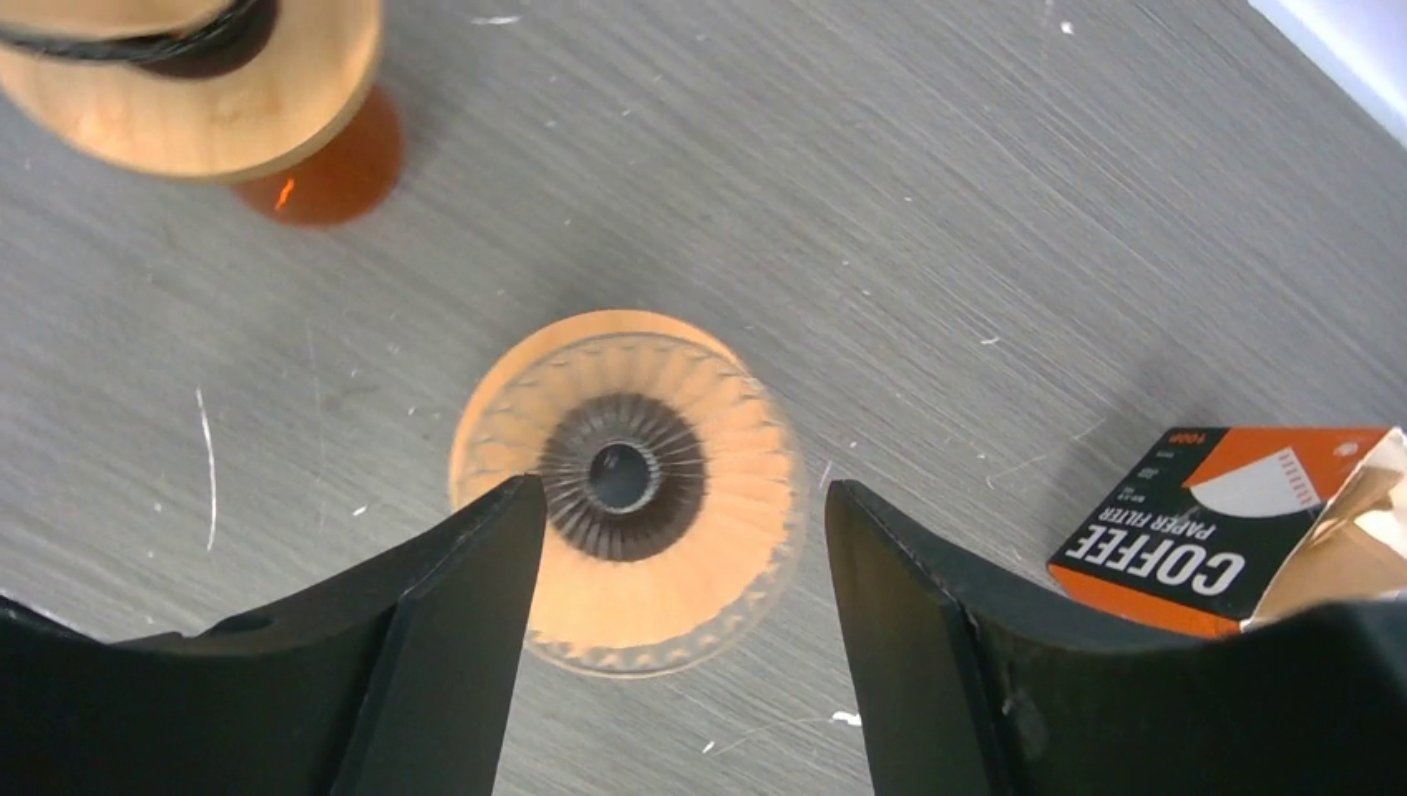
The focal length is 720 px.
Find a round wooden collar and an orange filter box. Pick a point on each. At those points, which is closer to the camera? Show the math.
Round wooden collar: at (623, 393), depth ≈ 25.6 cm
Orange filter box: at (1248, 529), depth ≈ 36.5 cm
Comparison: 25.6 < 36.5
Answer: round wooden collar
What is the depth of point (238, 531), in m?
0.359
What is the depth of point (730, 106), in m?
0.413
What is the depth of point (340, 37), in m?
0.239
